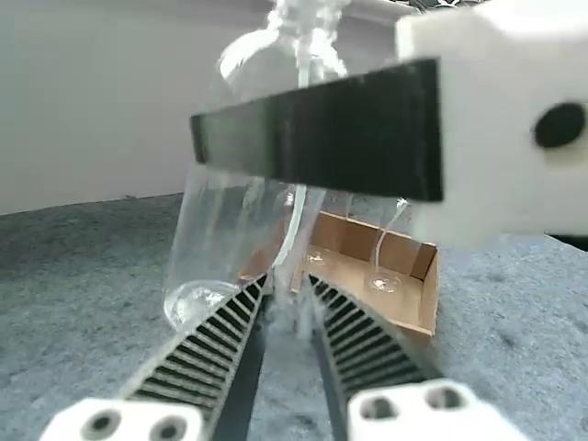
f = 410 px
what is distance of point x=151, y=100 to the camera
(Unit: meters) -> 0.460 m.
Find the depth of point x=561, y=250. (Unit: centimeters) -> 56.0 cm.
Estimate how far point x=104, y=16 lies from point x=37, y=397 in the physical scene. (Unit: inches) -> 13.3 in.
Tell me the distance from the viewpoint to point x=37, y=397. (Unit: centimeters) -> 24.7 cm.
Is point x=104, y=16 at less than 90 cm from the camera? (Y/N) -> Y.
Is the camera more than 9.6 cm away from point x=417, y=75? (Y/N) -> N.
